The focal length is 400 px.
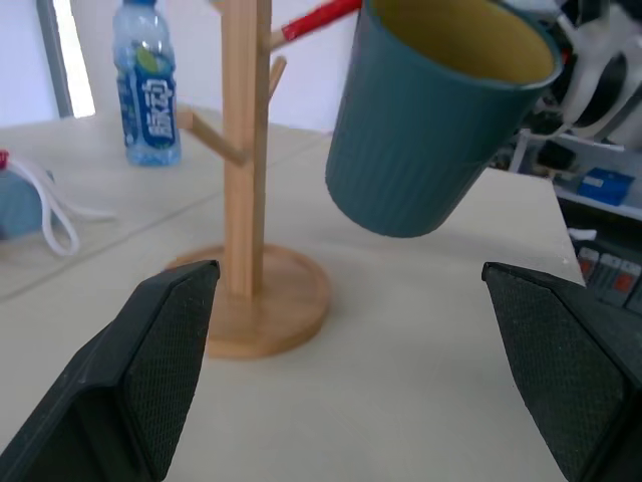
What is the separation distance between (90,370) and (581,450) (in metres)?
0.08

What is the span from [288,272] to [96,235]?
18.3cm

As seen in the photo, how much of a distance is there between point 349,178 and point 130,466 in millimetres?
165

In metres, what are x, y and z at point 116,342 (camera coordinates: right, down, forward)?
(-0.032, 0.016, 0.062)

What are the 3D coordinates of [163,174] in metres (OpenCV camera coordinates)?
(-0.199, -0.087, 0.500)

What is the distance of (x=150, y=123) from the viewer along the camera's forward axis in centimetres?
50.2

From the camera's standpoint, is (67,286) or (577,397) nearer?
(577,397)

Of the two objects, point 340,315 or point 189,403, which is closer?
point 189,403

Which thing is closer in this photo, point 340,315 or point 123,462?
point 123,462

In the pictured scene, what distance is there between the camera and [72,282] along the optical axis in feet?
0.98

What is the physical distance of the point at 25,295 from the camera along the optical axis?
0.925ft

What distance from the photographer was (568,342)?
0.07 meters

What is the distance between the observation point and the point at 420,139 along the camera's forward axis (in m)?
0.17

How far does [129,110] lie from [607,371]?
21.80 inches

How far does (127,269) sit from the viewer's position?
31.8cm

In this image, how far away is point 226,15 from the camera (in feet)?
0.68

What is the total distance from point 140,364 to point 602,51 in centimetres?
30.7

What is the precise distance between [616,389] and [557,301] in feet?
0.06

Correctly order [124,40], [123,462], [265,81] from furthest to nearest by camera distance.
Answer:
1. [124,40]
2. [265,81]
3. [123,462]

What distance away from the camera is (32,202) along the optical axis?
0.35 metres

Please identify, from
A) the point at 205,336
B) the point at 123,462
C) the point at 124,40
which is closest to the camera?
the point at 123,462

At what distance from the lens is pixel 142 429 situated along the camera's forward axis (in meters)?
0.06

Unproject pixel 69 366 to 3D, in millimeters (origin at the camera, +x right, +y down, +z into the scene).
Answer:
(-39, 19, 61)
